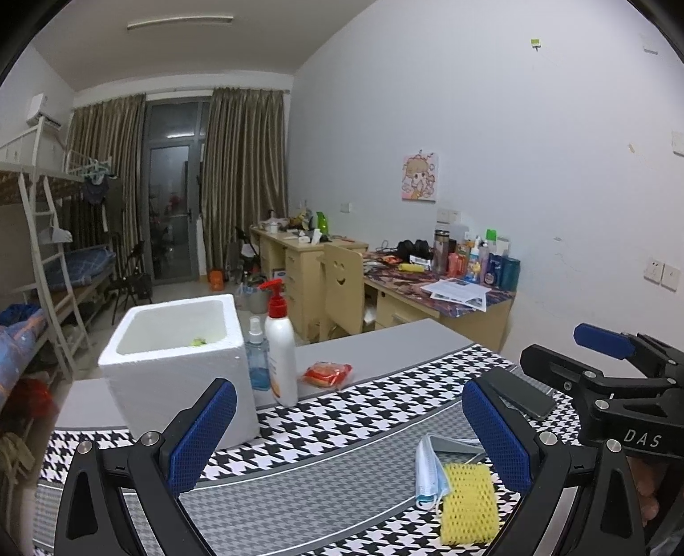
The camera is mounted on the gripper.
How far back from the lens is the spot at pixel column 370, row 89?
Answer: approximately 185.1 centimetres
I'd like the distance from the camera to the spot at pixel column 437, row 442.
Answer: approximately 28.4 centimetres
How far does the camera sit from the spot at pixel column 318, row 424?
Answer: approximately 35.6 centimetres
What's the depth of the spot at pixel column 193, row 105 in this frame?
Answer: approximately 287.0 centimetres
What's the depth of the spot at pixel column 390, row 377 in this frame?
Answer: approximately 47.9 centimetres
